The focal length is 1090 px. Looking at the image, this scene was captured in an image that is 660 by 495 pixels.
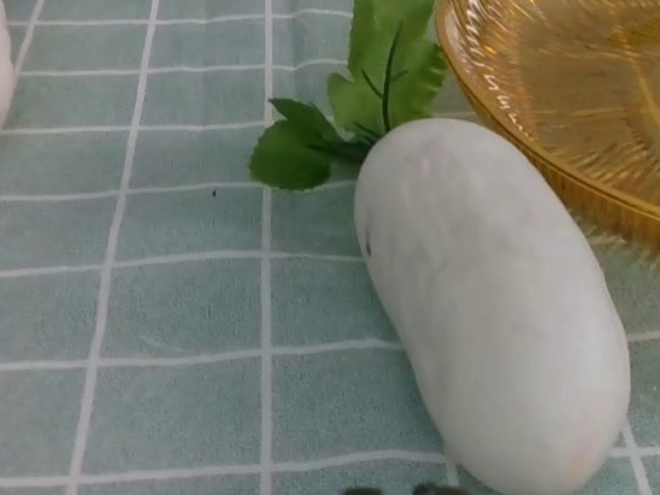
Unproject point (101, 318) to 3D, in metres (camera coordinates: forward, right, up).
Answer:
(0.312, -0.065, -0.020)

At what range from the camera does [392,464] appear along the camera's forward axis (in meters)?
0.268

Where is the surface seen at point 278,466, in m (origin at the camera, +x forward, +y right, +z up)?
(0.270, -0.013, -0.055)

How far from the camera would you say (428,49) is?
353mm

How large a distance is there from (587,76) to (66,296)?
8.03 inches

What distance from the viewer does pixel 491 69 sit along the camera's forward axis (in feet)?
1.271

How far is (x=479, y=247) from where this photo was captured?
0.842ft

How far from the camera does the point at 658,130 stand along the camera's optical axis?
14.71 inches

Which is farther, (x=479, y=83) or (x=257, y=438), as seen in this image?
(x=479, y=83)

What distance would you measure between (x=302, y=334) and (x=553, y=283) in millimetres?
85

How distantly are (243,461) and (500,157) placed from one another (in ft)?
0.337

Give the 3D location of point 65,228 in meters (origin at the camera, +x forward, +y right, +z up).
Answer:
(0.346, -0.082, 0.006)

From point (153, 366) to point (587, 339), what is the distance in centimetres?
12.1

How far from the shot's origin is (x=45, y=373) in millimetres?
297

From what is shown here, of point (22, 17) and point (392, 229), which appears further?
point (22, 17)

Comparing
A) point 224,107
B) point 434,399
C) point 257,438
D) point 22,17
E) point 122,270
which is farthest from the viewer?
point 22,17

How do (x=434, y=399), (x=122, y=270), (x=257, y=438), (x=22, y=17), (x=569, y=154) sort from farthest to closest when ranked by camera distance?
(x=22, y=17) → (x=569, y=154) → (x=122, y=270) → (x=257, y=438) → (x=434, y=399)

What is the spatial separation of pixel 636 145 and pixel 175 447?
0.190 m

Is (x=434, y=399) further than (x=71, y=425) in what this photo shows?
No

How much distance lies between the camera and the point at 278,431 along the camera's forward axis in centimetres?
27.8

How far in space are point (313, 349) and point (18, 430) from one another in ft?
0.261

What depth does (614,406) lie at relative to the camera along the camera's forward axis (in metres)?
0.236

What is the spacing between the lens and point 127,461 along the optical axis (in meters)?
0.272
